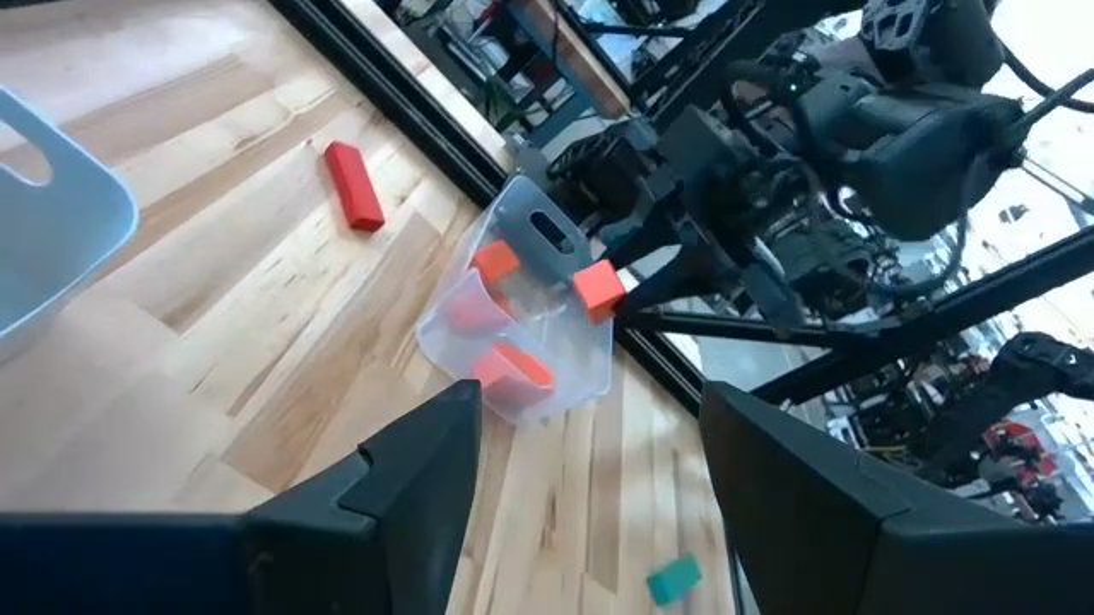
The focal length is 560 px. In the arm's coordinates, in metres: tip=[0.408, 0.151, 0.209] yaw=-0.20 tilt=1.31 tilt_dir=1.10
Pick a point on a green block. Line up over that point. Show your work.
Green block: at (677, 578)
Where the gripper would land: below the image
Error right in the image ≈ 0.358 m
Error up in the image ≈ 0.142 m
Image right, in the arm's axes = (cos(yaw), sin(yaw)) = (cos(-0.20), sin(-0.20)) = (0.980, -0.199)
Image up, in the arm's axes = (-sin(yaw), cos(yaw)) = (0.199, 0.980)
Move = error right × image right + error up × image up = 0.358 × (0.980, -0.199) + 0.142 × (0.199, 0.980) = (0.379, 0.068) m
Target = tip + move = (0.408, 0.151) + (0.379, 0.068) = (0.787, 0.219) m
Distance to move = √(0.379² + 0.068²) = 0.385 m
Lined up before the move (within 0.02 m)? 0.385 ≥ 0.02, so no
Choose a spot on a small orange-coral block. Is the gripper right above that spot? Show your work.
Small orange-coral block: at (496, 262)
Where the gripper would land: below the image
Error right in the image ≈ 0.100 m
Error up in the image ≈ 0.328 m
Image right, in the arm's axes = (cos(yaw), sin(yaw)) = (cos(-0.20), sin(-0.20)) = (0.980, -0.199)
Image up, in the arm's axes = (-sin(yaw), cos(yaw)) = (0.199, 0.980)
Move = error right × image right + error up × image up = 0.100 × (0.980, -0.199) + 0.328 × (0.199, 0.980) = (0.163, 0.302) m
Target = tip + move = (0.408, 0.151) + (0.163, 0.302) = (0.571, 0.453) m
Distance to move = √(0.163² + 0.302²) = 0.343 m
Lined up (within 0.02 m)? 0.343 ≥ 0.02, so no
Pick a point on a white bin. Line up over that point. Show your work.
White bin: at (65, 216)
Where the gripper would land: below the image
Error right in the image ≈ -0.126 m
Error up in the image ≈ 0.121 m
Image right, in the arm's axes = (cos(yaw), sin(yaw)) = (cos(-0.20), sin(-0.20)) = (0.980, -0.199)
Image up, in the arm's axes = (-sin(yaw), cos(yaw)) = (0.199, 0.980)
Move = error right × image right + error up × image up = -0.126 × (0.980, -0.199) + 0.121 × (0.199, 0.980) = (-0.099, 0.144) m
Target = tip + move = (0.408, 0.151) + (-0.099, 0.144) = (0.309, 0.295) m
Distance to move = √((-0.099)² + 0.144²) = 0.175 m
Lined up before the move (within 0.02 m)? 0.175 ≥ 0.02, so no
